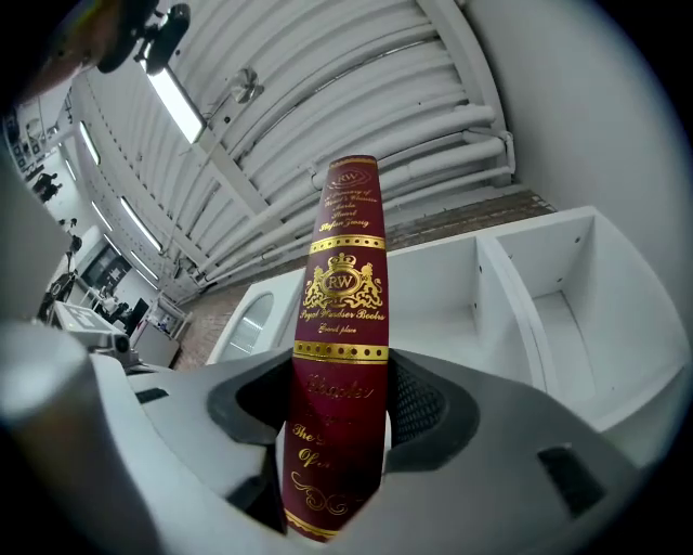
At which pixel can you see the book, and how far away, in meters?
[341,326], 0.074 meters

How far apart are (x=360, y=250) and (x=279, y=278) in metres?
0.430

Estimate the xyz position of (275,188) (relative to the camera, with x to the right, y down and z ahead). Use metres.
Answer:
(-0.614, -0.761, 1.312)

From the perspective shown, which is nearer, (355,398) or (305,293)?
(355,398)

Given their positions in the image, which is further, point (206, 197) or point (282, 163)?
point (206, 197)

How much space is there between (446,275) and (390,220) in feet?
2.631

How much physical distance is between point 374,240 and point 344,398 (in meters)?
0.084

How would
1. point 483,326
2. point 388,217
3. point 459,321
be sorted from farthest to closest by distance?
point 388,217 → point 459,321 → point 483,326

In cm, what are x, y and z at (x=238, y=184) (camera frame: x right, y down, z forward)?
(-92.1, -77.0, 118.6)

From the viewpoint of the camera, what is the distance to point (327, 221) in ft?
0.333

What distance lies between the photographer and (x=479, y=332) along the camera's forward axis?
0.307m

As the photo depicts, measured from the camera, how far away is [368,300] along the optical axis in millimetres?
80

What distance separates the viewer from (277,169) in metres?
1.187

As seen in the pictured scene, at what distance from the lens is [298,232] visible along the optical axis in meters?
1.229

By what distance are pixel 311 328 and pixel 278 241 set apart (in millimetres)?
1362

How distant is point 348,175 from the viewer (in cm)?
11.3

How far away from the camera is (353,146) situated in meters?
0.979

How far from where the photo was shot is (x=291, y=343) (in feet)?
1.075
